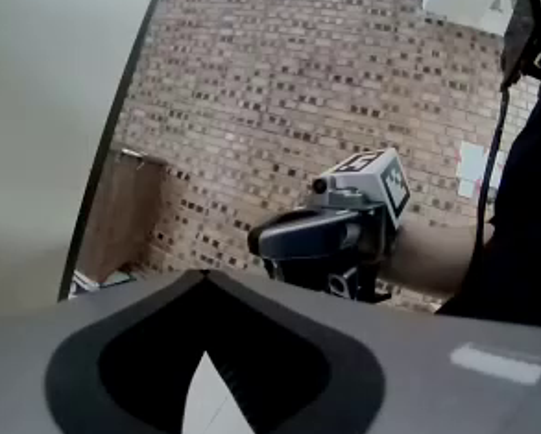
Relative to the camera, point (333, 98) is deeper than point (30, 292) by 1.44 meters.
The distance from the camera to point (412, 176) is 1.68 meters.
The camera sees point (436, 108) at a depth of 1.61 meters.
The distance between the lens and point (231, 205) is 1.86 meters.
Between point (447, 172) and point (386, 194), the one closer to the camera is point (386, 194).
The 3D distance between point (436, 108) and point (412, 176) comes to 0.46 meters.
